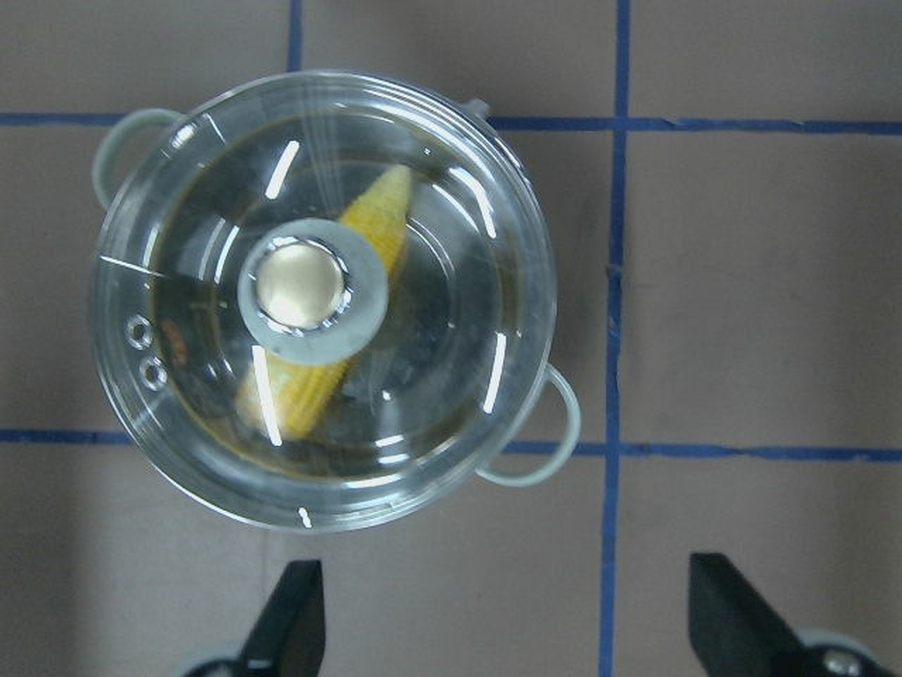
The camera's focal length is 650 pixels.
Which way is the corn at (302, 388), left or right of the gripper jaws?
left
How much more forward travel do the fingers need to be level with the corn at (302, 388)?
22.8 cm
